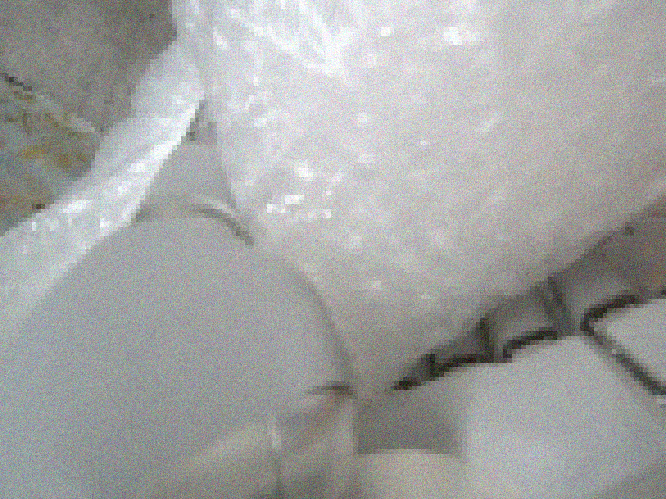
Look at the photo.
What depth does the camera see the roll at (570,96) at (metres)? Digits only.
0.066

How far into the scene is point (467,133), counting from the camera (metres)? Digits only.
0.071

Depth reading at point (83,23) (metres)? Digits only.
0.835

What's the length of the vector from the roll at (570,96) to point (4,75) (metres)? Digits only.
0.908

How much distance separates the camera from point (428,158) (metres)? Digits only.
0.074

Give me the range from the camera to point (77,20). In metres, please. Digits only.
0.835

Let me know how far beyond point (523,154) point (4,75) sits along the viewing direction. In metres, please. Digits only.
0.696

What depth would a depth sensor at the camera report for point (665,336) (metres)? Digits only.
0.057

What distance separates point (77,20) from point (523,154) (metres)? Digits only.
0.958

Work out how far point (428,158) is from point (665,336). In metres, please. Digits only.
0.046

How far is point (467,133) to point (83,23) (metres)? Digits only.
0.946

